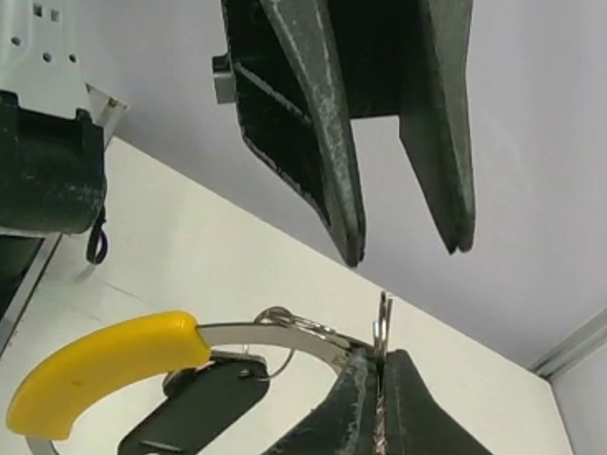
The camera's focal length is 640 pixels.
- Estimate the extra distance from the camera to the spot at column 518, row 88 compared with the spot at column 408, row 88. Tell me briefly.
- By about 53.7 centimetres.
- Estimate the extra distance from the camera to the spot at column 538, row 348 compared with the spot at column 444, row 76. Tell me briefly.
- By about 80.8 centimetres.
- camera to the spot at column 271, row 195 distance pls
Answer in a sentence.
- It's 81.8 centimetres away.
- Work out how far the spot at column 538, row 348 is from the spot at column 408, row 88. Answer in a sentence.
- I get 88.1 centimetres.
